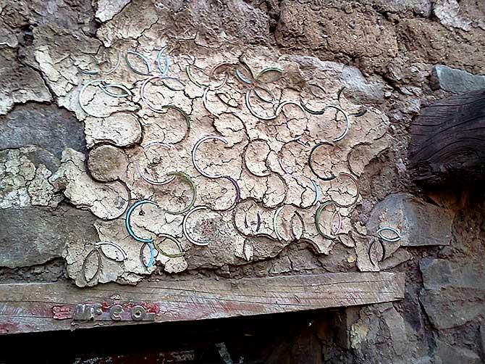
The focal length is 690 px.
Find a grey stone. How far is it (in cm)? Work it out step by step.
Pixel: (412, 220)
Opposite edges: (371, 212), (450, 229)
Size in pixels = sqrt((450 - 371)^2 + (229 - 212)^2) = 81 px
Physical size: about 14.8 cm
Distance from the camera = focal length * physical size / size in pixels = 690 * 14.8 / 81 = 126.1 cm
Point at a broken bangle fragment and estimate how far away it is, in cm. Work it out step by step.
Pixel: (129, 220)
Opposite edges: (135, 239), (137, 201)
Size in pixels = sqrt((137 - 135)^2 + (239 - 201)^2) = 38 px
Physical size: about 5.9 cm
Distance from the camera = focal length * physical size / size in pixels = 690 * 5.9 / 38 = 107.1 cm
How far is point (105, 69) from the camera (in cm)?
109.0
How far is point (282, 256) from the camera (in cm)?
115.5
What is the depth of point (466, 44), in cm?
136.3
